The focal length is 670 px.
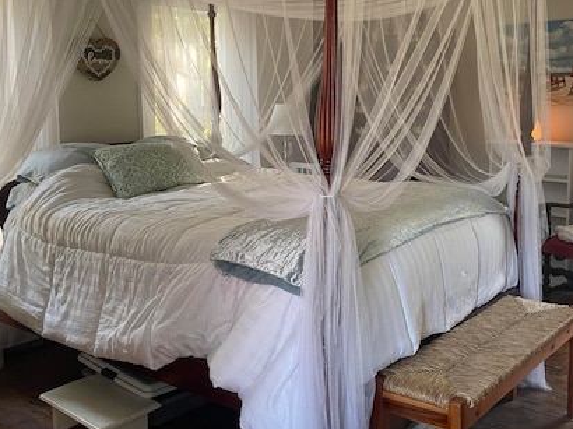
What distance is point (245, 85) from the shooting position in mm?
2438

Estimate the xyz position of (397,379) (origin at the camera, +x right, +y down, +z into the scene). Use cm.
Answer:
(40, 59, 239)

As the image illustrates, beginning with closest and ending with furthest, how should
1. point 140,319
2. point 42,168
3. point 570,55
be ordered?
1. point 140,319
2. point 42,168
3. point 570,55

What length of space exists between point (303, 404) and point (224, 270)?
60 cm

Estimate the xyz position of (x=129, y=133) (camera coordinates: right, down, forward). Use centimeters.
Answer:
(-101, -53, 442)

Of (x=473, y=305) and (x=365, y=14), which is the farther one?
(x=473, y=305)

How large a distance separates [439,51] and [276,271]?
3.66ft

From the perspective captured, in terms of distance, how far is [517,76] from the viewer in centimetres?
313

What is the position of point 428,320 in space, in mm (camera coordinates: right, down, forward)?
(580, 433, 2718)

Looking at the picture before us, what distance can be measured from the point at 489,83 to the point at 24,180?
98.4 inches

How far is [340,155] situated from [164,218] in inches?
44.2

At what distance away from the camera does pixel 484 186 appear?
3404 mm

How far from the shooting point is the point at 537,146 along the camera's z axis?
10.7 feet

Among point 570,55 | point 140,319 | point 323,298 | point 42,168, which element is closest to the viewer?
point 323,298

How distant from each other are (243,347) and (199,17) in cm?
122

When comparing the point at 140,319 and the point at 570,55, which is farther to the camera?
the point at 570,55

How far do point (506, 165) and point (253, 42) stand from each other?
61.6 inches

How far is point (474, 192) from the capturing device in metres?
3.32

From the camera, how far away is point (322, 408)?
7.39 feet

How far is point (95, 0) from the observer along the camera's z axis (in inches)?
130

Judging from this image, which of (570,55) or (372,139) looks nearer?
(372,139)

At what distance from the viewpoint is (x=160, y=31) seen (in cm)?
260

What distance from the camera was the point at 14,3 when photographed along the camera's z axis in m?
3.38
